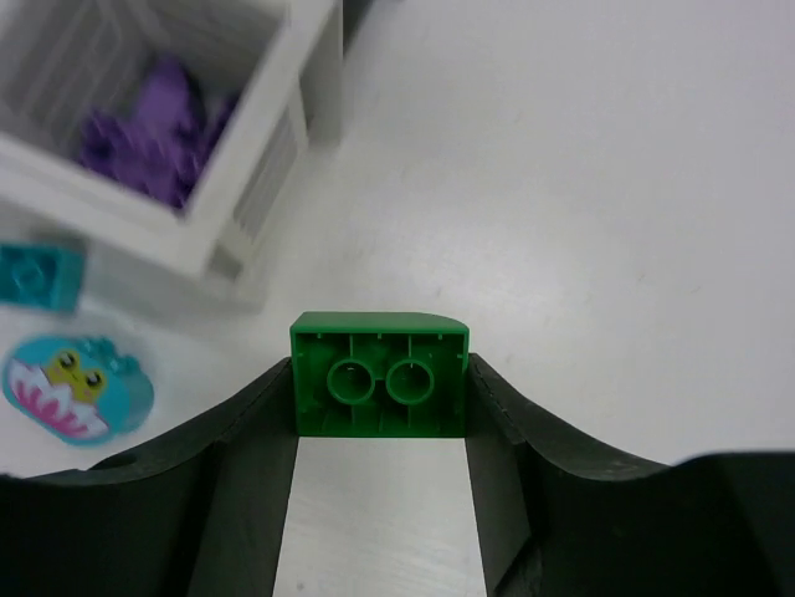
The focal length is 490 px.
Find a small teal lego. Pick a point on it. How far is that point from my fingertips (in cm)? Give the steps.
Where the fingertips would meet: at (382, 365), depth ≈ 14.9 cm
Small teal lego: at (40, 274), depth ≈ 24.4 cm
Forward = object depth - fingertip depth = 24.4 - 14.9 = 9.5 cm
Right of the fingertips ≈ -17.6 cm
Down from the fingertips ≈ -3.3 cm
Total distance = √(forward² + right² + down²) = √(9.5² + (-17.6)² + (-3.3)²) = 20.3 cm
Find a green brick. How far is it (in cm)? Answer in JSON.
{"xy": [374, 373], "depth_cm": 13.5}
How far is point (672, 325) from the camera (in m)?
0.305
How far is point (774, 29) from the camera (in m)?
0.331
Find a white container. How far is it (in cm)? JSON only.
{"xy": [76, 55], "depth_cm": 18.1}
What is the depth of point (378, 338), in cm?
13.5
